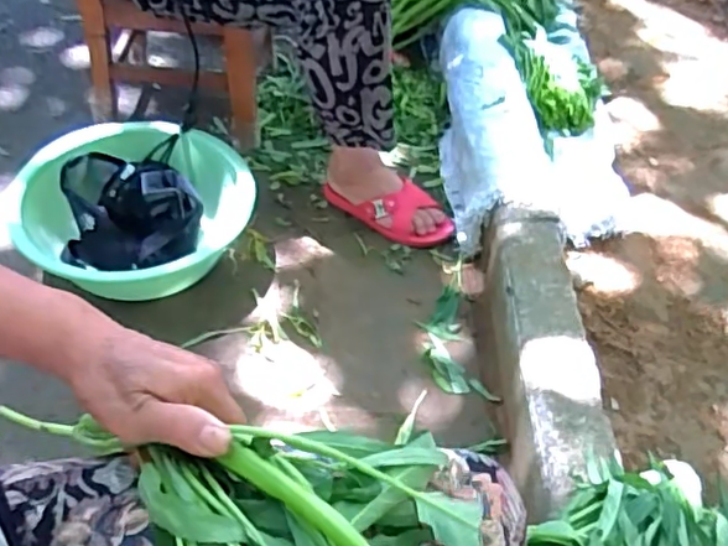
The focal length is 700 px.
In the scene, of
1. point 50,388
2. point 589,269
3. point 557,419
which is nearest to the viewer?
point 557,419

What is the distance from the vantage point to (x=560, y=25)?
1.523m

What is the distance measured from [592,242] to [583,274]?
0.069m

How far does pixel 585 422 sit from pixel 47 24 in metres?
1.404

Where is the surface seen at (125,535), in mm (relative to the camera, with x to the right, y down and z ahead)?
(-129, 142, 365)

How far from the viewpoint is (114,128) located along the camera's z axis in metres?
1.123

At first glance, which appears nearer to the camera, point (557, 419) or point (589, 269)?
point (557, 419)

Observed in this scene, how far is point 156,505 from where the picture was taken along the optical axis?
1.092ft

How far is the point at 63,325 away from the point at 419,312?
0.722 metres

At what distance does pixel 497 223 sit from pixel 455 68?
1.380 ft

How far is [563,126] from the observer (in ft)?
4.307

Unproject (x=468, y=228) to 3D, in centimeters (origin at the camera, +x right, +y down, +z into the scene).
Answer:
(16.5, -6.7, 112.4)

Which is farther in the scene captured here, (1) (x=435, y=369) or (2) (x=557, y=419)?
(1) (x=435, y=369)

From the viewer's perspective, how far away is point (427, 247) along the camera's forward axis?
3.733 ft

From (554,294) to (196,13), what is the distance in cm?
65.3

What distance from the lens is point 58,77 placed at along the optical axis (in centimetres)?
141.2

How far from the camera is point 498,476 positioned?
1.309 feet

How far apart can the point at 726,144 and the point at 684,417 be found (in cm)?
65.0

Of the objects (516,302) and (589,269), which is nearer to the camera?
(516,302)

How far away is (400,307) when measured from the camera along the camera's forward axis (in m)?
1.053

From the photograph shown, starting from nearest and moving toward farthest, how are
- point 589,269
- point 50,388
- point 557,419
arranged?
1. point 557,419
2. point 50,388
3. point 589,269

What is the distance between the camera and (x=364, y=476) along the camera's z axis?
0.351 metres

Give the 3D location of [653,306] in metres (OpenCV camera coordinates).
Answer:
(0.437, 0.054, 1.069)
